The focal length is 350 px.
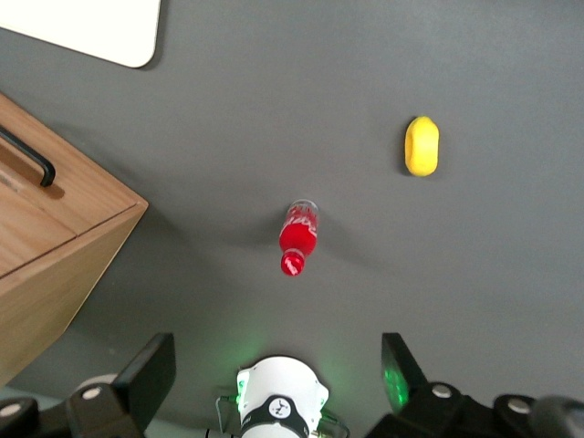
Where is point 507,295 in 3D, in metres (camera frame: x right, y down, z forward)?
(0.373, 0.134, 0.615)

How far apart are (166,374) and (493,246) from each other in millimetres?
589

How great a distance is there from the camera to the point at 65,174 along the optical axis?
512 millimetres

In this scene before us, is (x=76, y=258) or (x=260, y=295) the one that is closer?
(x=76, y=258)

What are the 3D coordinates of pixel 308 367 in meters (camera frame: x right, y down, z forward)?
(0.025, 0.295, 0.699)

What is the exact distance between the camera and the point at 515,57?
483 mm

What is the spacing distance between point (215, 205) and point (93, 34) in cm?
30.6

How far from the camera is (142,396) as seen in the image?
0.368 ft

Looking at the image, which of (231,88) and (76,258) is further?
(231,88)

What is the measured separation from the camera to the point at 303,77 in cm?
51.1

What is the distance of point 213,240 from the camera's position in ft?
2.02

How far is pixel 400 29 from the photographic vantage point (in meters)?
0.48

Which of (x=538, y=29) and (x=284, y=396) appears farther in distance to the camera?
(x=284, y=396)

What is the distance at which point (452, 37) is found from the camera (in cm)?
48.0

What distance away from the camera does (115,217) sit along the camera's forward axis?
520 millimetres

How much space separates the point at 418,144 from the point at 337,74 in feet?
0.51

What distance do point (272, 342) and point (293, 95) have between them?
45.8cm

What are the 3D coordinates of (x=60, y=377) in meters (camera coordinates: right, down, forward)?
(-0.514, 0.345, 0.760)

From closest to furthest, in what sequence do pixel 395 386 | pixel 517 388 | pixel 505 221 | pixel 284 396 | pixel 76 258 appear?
1. pixel 395 386
2. pixel 76 258
3. pixel 505 221
4. pixel 284 396
5. pixel 517 388

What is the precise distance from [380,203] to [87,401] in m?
0.52

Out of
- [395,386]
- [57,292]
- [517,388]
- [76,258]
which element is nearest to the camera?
[395,386]

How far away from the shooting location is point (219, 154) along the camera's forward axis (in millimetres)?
561

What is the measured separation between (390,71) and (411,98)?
0.05 metres
